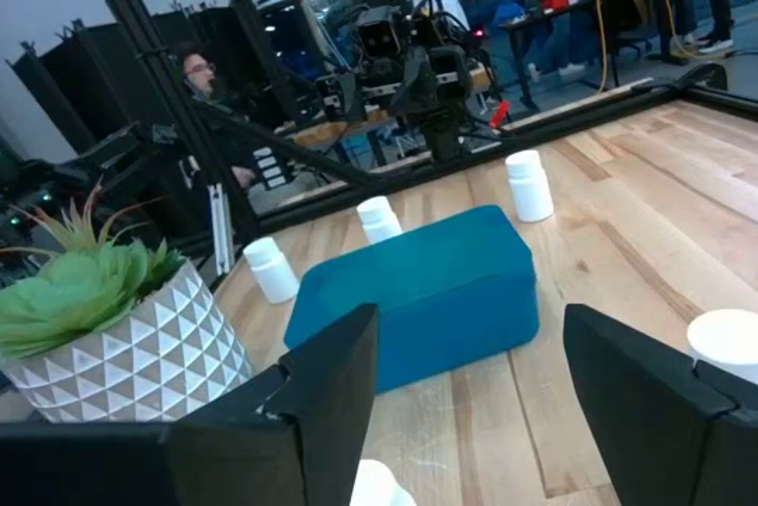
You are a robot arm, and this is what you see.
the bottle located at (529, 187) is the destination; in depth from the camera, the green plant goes farther
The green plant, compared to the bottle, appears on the left side in the image.
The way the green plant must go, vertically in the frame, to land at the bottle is up.
